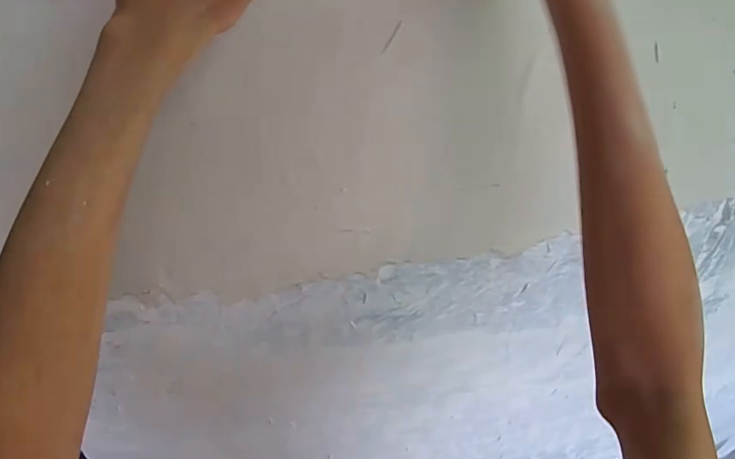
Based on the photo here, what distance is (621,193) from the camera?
0.787 ft

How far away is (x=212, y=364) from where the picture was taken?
0.515 metres

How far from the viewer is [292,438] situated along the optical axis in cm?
63.9

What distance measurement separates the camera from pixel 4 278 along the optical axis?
0.178 m

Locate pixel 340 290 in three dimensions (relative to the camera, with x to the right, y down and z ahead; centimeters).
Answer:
(-2.4, 5.6, 48.0)

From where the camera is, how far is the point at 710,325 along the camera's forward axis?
0.689 metres

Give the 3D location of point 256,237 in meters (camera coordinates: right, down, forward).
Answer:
(-0.091, 0.007, 0.424)

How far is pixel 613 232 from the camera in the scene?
0.821 ft

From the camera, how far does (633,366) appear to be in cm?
25.2

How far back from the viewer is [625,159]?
0.766 feet

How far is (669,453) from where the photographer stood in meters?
0.223
